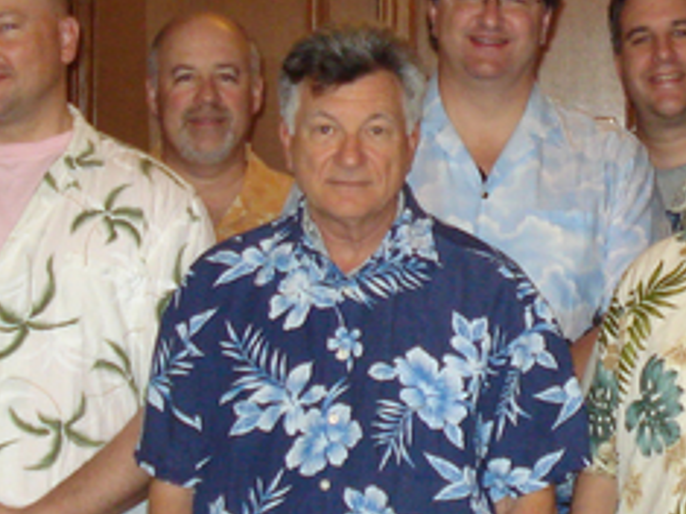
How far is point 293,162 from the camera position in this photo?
241 centimetres

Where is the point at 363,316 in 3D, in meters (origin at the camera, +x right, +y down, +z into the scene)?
(0.03, 0.08, 2.33)

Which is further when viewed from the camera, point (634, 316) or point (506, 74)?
point (506, 74)

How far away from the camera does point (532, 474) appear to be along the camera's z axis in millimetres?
2313

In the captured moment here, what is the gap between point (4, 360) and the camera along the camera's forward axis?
2749 mm

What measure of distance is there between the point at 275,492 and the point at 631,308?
57 cm

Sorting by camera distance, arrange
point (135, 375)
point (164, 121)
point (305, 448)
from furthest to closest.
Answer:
1. point (164, 121)
2. point (135, 375)
3. point (305, 448)

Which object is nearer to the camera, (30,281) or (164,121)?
(30,281)

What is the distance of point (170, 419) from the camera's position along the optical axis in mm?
2381

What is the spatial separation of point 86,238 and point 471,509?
814 mm

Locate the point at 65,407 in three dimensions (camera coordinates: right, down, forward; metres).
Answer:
(-0.41, 0.23, 2.74)

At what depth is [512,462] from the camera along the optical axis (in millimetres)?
2315

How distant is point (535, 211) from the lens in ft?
9.62

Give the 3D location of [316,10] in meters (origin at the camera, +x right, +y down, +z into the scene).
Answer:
(-0.07, -0.71, 5.12)

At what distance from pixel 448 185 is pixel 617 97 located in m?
2.08

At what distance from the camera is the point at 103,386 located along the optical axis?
2.74m

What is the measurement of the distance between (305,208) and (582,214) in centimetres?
66

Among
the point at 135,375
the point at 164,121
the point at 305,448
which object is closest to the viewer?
the point at 305,448

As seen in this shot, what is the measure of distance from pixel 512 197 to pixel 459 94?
23cm

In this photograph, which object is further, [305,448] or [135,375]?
[135,375]

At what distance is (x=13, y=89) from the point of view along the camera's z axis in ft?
9.30

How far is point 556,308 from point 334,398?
27.6 inches

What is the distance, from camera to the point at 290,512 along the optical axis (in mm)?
2282
